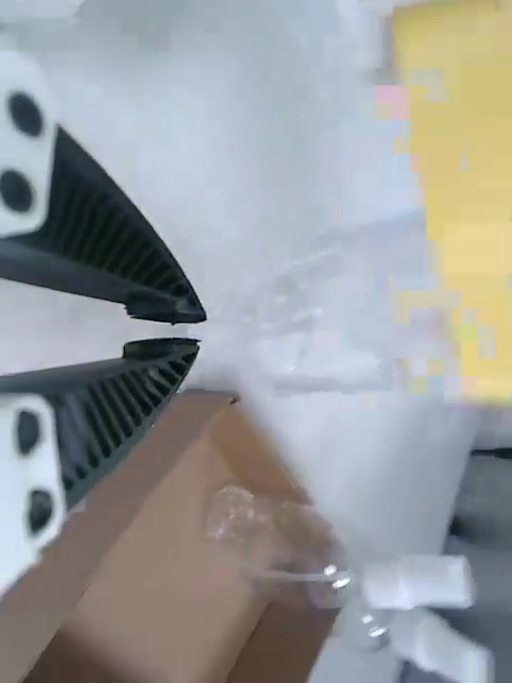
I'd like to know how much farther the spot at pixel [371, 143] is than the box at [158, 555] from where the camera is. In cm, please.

by 14.4 centimeters

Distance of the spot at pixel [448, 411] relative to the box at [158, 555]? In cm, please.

Somewhere around 36.0 centimeters.

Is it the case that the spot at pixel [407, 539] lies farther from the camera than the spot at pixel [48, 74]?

Yes.

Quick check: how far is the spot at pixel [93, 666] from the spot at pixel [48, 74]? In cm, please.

About 29.6 centimeters apart.

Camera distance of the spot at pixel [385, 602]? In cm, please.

That's 19.9 centimeters.

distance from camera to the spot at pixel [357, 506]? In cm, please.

40.4 centimeters from the camera.

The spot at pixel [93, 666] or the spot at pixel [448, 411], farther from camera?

The spot at pixel [448, 411] is the more distant one.

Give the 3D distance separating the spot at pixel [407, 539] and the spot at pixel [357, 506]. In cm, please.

The distance is about 9.4 centimeters.

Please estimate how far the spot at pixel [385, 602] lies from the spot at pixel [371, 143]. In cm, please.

Around 36.0 centimeters, point to point.

